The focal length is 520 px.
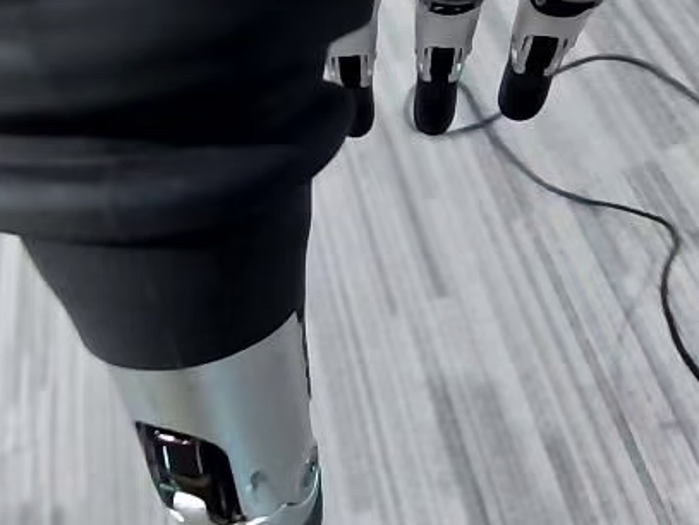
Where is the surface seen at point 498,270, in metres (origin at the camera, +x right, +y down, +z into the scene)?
(0.199, 0.009, 0.687)

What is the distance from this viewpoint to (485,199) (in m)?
0.728

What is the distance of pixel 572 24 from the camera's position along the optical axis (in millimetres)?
120

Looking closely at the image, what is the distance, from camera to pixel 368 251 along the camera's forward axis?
0.795m

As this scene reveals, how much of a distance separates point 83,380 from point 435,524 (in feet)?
2.552

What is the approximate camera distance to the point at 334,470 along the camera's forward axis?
2.321ft

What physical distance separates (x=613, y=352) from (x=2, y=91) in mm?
648

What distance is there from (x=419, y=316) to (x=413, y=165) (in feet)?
0.796

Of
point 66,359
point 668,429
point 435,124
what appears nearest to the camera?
point 435,124

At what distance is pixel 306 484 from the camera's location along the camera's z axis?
7.9 cm

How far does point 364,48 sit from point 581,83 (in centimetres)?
70.5

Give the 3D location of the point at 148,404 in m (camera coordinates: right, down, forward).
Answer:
(-0.023, 0.016, 0.060)

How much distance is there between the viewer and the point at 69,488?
38.58 inches

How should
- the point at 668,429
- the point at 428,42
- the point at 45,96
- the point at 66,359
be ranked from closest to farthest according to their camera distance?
the point at 45,96 < the point at 428,42 < the point at 668,429 < the point at 66,359

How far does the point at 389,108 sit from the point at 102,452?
800mm

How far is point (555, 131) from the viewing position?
726 millimetres

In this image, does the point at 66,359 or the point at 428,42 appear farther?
the point at 66,359

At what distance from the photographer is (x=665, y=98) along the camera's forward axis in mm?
674

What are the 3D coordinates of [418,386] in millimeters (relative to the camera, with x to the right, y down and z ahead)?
(91, 162, 686)

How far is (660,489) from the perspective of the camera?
0.530 metres

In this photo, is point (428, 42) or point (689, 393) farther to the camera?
point (689, 393)

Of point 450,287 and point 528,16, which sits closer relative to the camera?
point 528,16

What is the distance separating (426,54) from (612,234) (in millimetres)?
564
